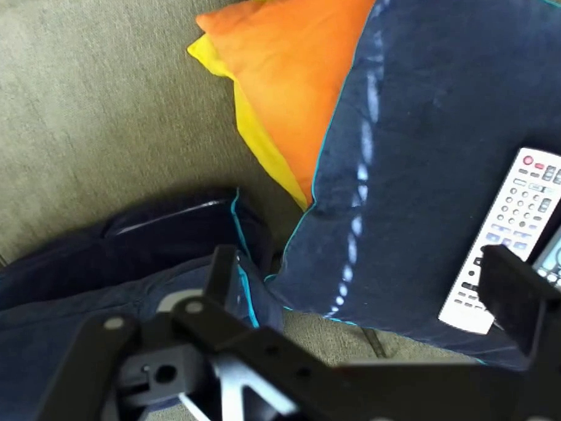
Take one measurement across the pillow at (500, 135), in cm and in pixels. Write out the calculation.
Actual span ≈ 36.9 cm
Edges: (423, 341), (550, 3)
Apparent span = √((550 - 423)² + (341 - 3)²) = 361 px
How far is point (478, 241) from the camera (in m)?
0.43
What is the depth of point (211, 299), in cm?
12.3
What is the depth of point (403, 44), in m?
0.42
